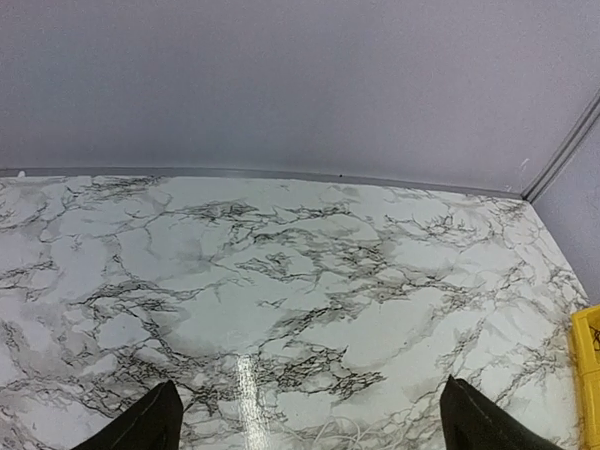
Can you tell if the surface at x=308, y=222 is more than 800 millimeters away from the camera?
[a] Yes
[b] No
b
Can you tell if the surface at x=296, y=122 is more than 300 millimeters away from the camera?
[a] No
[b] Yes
b
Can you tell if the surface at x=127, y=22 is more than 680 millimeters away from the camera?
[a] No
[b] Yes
a
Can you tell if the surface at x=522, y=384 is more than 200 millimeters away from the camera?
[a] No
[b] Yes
b
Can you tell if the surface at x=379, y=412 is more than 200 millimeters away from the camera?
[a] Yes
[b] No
a
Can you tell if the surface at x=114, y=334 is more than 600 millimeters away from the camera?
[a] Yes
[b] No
b
